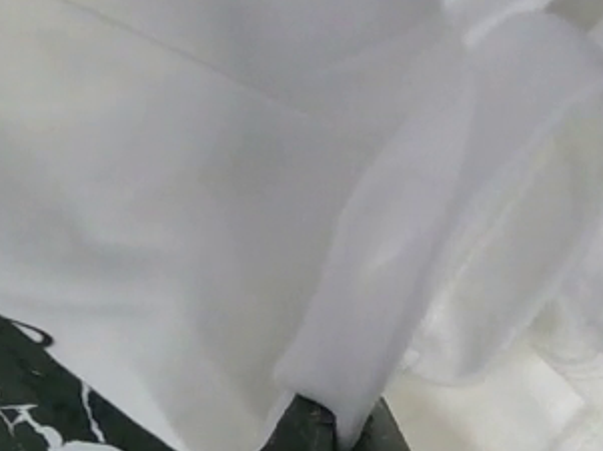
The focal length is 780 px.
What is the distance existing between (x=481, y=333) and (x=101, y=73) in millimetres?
96

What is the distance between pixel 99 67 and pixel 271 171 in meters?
0.04

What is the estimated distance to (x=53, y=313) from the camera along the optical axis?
0.594ft

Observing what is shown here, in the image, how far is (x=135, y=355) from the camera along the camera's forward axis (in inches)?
7.46

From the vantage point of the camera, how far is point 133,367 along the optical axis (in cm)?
19.1

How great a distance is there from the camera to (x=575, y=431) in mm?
195

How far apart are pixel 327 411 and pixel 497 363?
0.07m

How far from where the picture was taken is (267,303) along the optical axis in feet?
0.63

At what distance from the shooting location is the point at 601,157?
6.14 inches

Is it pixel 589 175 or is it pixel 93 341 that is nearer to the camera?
pixel 589 175

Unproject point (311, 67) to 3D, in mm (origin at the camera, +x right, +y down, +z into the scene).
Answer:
(2, -32, 166)

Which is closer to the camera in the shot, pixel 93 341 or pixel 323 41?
pixel 323 41

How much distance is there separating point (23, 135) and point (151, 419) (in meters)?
0.08

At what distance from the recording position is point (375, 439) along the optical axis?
109mm

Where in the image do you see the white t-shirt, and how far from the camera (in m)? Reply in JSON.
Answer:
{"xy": [75, 113], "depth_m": 0.169}

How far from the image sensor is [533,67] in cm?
15.6

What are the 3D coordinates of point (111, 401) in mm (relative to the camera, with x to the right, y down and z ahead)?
(-47, 44, 193)

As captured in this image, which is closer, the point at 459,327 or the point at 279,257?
the point at 459,327
